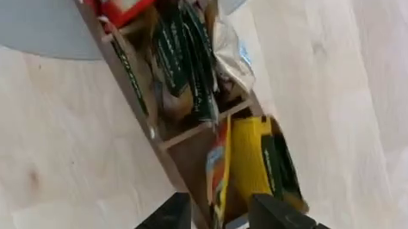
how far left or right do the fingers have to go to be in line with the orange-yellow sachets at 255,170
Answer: Roughly 1.0 inches to the right.
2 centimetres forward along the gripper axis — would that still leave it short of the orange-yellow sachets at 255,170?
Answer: yes
